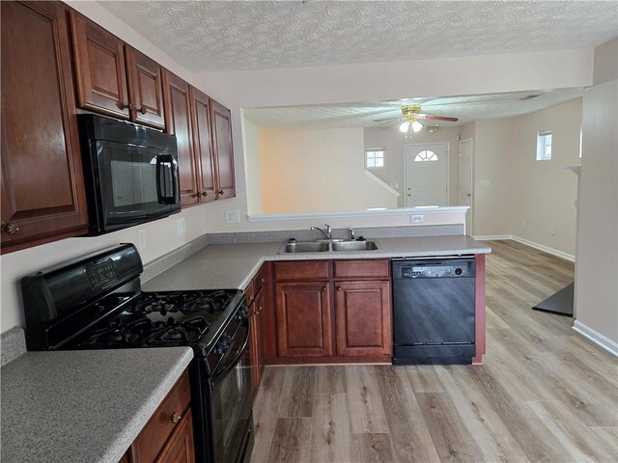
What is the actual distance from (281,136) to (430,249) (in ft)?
14.4

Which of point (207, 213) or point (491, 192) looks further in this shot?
point (491, 192)

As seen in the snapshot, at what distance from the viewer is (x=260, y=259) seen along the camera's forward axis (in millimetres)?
2758

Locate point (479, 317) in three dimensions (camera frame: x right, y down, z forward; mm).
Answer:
(1263, 640, 2912)

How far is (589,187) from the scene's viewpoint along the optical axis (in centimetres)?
318

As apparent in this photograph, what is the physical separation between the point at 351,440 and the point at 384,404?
0.40m

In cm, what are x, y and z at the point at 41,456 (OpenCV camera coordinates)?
(-59, 50, 87)

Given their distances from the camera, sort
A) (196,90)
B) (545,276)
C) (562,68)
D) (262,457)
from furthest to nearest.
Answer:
(545,276) → (562,68) → (196,90) → (262,457)

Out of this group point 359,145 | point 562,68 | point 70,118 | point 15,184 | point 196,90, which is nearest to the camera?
point 15,184

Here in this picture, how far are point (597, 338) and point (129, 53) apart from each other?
12.5 feet

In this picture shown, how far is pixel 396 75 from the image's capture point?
10.5 feet

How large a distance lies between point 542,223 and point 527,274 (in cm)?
191

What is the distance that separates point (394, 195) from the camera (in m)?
6.70

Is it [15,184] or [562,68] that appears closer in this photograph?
[15,184]

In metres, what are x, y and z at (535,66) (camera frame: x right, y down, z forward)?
(1.80, -1.32, 3.12)

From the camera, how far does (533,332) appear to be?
11.4 ft

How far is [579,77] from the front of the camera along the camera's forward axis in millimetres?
3109

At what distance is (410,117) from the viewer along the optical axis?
199 inches

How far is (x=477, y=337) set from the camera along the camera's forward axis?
2.93 metres

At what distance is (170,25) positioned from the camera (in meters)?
2.27

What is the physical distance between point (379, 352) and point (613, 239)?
6.38ft

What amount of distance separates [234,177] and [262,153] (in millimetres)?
3420

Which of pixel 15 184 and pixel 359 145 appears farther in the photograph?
pixel 359 145
